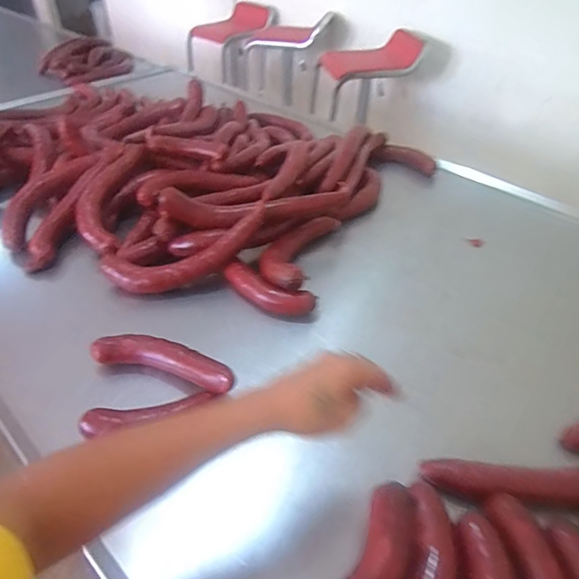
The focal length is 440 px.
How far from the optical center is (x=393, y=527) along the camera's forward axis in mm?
433

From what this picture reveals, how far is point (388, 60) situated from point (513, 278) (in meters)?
1.661

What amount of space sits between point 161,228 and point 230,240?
0.136 meters

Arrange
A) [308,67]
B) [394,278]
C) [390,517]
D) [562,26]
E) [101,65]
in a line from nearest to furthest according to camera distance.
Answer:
1. [390,517]
2. [394,278]
3. [101,65]
4. [562,26]
5. [308,67]

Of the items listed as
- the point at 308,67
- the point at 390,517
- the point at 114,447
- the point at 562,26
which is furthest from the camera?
the point at 308,67

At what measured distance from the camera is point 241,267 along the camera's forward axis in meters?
0.744

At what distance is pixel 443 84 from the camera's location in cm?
247.8

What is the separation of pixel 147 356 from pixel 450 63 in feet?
7.977

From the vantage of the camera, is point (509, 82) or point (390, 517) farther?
point (509, 82)

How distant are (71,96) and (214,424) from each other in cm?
146.6

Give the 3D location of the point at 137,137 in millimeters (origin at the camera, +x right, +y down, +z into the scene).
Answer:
(-344, -343, 1006)

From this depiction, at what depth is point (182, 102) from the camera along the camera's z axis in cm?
125.6

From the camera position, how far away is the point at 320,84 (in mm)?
2238

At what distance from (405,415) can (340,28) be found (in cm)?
259.3

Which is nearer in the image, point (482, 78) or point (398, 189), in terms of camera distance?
point (398, 189)

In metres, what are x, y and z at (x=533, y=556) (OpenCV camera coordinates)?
(0.239, 0.261, 0.435)

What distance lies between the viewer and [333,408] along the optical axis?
37.1 centimetres

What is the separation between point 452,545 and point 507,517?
71 mm

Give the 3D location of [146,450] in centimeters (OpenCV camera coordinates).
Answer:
(-10.8, 12.1, 33.5)

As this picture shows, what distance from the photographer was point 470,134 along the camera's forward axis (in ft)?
8.303

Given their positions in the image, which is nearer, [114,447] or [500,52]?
[114,447]

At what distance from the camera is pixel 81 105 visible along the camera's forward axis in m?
1.407

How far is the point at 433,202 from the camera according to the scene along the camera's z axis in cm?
104.7
